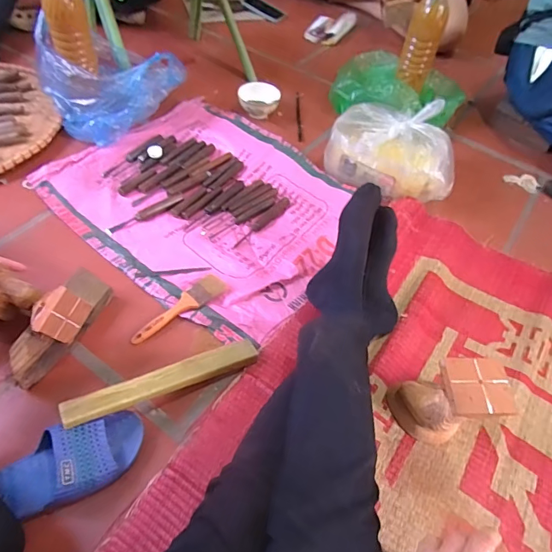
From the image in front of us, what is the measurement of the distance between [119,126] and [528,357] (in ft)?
3.120

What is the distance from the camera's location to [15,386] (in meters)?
0.624

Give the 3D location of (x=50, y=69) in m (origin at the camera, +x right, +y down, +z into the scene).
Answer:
(-0.493, -0.451, 0.916)

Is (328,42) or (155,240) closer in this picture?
(155,240)

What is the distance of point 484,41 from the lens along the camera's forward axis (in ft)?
4.747

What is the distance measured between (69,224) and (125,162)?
0.661 ft

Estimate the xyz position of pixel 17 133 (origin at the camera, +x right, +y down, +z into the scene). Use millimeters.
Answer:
(-593, -328, 962)

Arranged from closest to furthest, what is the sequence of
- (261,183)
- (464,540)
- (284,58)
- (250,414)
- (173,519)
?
(464,540) < (173,519) < (250,414) < (261,183) < (284,58)

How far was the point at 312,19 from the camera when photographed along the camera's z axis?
4.697 feet

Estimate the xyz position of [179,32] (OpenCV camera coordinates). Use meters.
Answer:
(-0.299, -0.755, 1.301)

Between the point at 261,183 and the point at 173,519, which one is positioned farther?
the point at 261,183

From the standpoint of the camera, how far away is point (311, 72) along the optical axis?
1233mm

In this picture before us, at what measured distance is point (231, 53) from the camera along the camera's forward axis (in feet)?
4.154

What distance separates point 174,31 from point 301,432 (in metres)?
1.287

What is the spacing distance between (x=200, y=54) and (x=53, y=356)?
101.2 centimetres

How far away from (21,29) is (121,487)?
130.0 cm

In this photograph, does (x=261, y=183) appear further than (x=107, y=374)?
Yes

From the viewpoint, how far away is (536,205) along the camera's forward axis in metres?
0.966

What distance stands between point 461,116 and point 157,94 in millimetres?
803

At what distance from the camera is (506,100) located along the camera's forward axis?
109.9 centimetres

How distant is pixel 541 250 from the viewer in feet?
3.090

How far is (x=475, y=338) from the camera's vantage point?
2.453 ft

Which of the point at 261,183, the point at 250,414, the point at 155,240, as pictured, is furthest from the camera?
the point at 261,183
